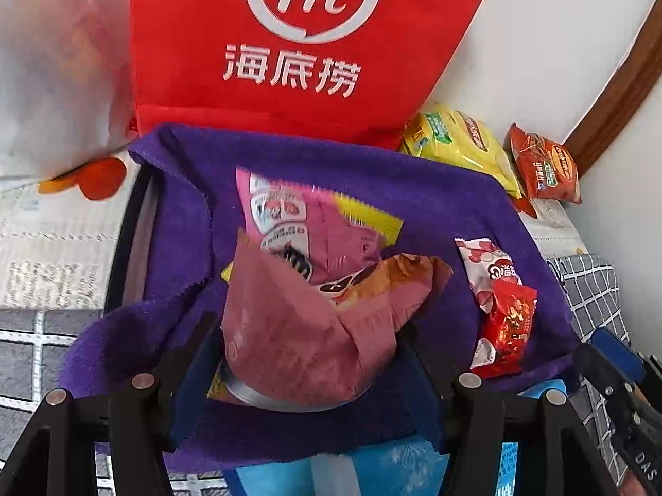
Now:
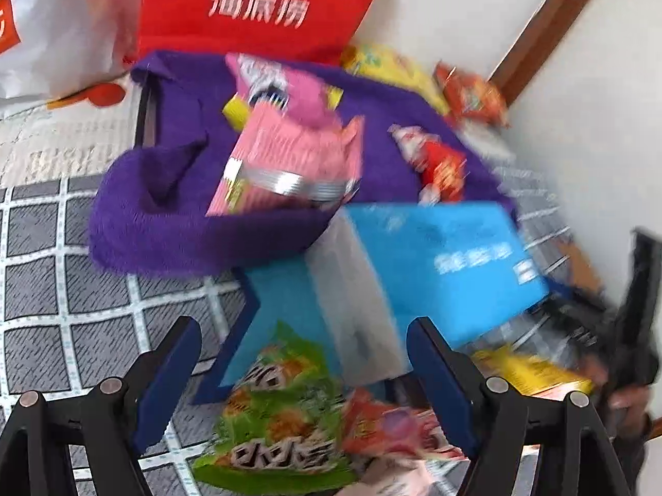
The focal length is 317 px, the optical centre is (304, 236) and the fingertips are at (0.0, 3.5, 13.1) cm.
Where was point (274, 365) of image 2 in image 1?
out of view
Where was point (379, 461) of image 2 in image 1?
out of view
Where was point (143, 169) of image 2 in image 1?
[114, 341]
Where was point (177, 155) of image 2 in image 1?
[165, 311]
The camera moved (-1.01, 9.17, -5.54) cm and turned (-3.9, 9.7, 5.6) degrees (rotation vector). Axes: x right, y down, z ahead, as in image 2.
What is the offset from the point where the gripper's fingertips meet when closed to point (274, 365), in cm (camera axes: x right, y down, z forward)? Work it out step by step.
Match in image 1: out of view, so can't triangulate
Estimated depth: about 11.6 cm
Right of the camera: about -1.2 cm
Down from the camera: about 5.0 cm
Offset = (right, down, depth) - fingertips = (-1.2, 5.0, 11.6) - (0.0, 3.5, 13.1) = (-1.2, 1.5, -1.5) cm
Would the fingertips close on that exact spot? maybe
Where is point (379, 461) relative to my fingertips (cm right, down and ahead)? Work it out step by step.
Match in image 1: out of view, so can't triangulate
Estimated depth: about 12.8 cm
Right of the camera: about 3.8 cm
Down from the camera: about 11.4 cm
Offset = (right, down, depth) - fingertips = (3.8, 11.4, 12.8) - (0.0, 3.5, 13.1) = (3.8, 7.9, -0.3) cm
Would the fingertips close on that exact spot? no
